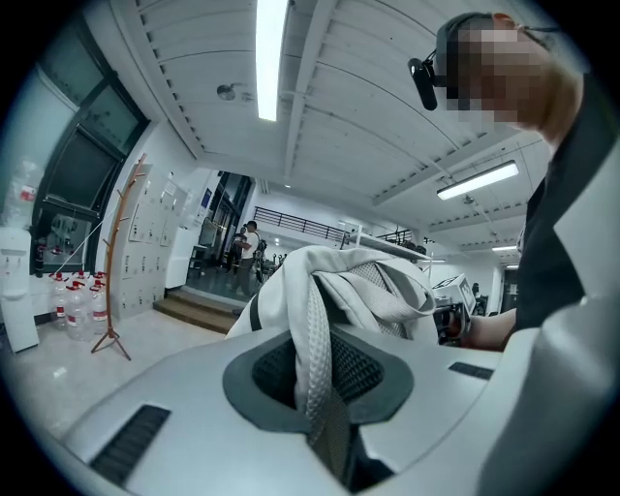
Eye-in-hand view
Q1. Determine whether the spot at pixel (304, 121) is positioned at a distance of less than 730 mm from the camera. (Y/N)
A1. N.

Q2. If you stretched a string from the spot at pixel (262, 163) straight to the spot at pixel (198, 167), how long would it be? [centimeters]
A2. I get 151.4 cm.

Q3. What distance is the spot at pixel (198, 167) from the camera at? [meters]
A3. Somewhere near 2.514 m.

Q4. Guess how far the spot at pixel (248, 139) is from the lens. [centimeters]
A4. Somewhere near 209.1 cm.

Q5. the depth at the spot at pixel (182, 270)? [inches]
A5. Roughly 86.3 in from the viewpoint.

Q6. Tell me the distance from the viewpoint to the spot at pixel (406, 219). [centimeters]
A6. It's roughly 339.6 cm from the lens.

